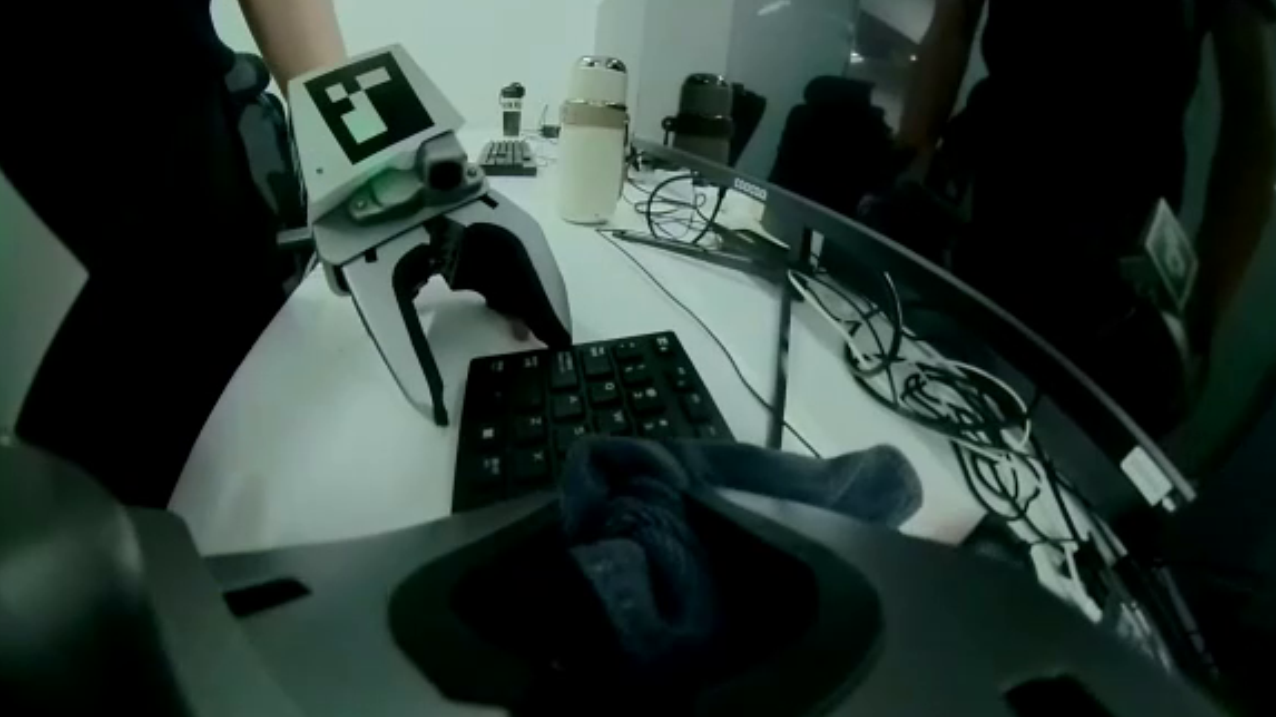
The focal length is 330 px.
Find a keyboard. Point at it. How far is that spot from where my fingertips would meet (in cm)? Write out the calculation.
Where the fingertips would meet: pixel (618, 480), depth ≈ 10.7 cm
Keyboard: pixel (531, 406), depth ≈ 15.7 cm
Ahead = object depth - fingertip depth = 15.7 - 10.7 = 5.0 cm
Right of the fingertips ≈ -4.6 cm
Down from the fingertips ≈ -1.2 cm
Straight-line distance = sqrt(ahead^2 + right^2 + down^2) = sqrt(5.0^2 + (-4.6)^2 + (-1.2)^2) = 6.9 cm
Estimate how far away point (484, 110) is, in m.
1.27
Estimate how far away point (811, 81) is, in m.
0.18
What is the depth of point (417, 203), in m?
0.15
